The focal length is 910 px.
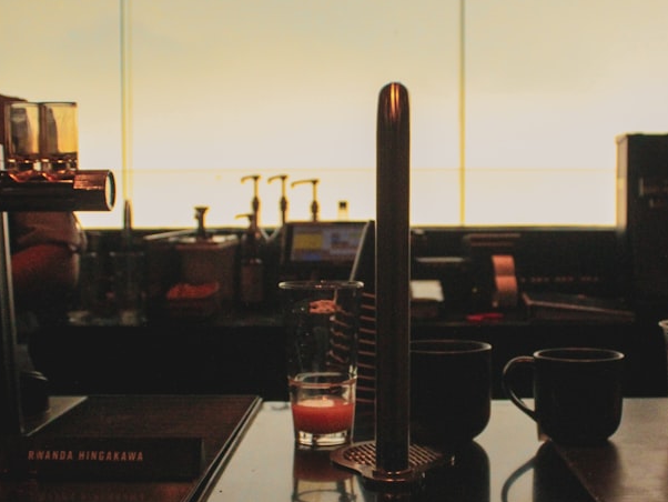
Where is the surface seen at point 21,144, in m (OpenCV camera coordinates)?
(-0.29, -0.10, 0.88)

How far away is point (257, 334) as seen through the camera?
2.75 meters

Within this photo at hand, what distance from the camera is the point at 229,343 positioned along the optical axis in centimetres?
276

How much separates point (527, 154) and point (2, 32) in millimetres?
2050

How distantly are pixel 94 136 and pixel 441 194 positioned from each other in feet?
4.39

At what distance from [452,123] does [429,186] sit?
25 cm

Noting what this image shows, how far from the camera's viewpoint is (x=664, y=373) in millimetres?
2736

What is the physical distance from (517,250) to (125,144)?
1533 mm

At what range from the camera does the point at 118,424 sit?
1116mm

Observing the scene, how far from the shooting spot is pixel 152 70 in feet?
11.6

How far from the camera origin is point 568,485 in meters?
0.85

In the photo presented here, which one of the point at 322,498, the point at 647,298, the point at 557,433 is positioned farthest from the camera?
the point at 647,298

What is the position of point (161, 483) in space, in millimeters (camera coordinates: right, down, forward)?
(-159, 215, 841)

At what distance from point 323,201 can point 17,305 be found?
60.2 inches

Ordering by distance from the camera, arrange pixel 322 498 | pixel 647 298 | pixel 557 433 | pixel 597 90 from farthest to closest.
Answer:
pixel 597 90, pixel 647 298, pixel 557 433, pixel 322 498

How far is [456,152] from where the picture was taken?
11.4 feet

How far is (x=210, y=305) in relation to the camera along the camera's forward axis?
285 cm

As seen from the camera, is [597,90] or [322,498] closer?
[322,498]

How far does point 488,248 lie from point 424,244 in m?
0.23

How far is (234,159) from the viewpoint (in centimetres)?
350

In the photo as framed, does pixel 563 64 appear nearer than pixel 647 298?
No

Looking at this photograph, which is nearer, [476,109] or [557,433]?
[557,433]

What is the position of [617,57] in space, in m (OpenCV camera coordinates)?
(1.07, -0.73, 3.43)
